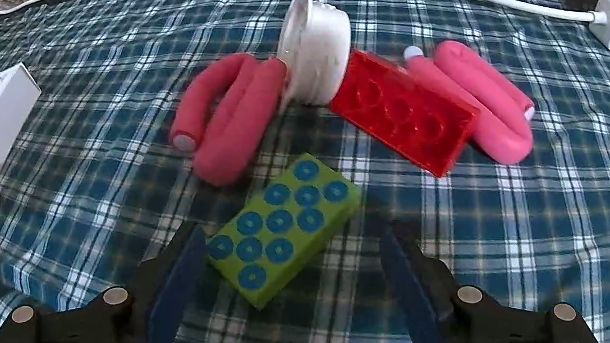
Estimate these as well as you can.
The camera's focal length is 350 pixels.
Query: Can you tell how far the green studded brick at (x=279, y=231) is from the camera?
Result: approximately 12.4 cm
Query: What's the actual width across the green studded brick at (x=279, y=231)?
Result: approximately 3.2 cm
